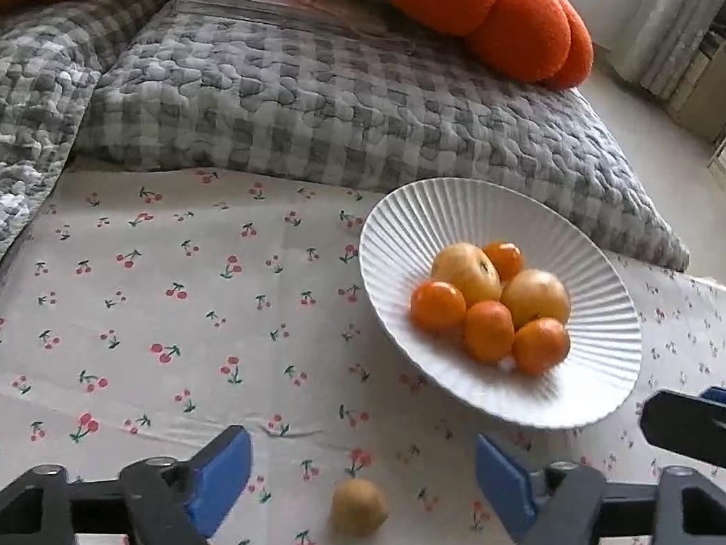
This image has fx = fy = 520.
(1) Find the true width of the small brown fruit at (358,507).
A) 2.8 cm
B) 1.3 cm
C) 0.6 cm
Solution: A
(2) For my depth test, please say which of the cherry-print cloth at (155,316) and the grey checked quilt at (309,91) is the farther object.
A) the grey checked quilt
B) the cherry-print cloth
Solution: A
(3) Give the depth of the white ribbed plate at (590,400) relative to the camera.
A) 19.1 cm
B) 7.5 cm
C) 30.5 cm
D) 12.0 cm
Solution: C
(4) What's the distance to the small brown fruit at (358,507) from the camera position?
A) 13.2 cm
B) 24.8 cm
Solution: B
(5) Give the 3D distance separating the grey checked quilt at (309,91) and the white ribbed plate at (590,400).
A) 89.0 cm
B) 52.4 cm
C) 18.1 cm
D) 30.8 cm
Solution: D
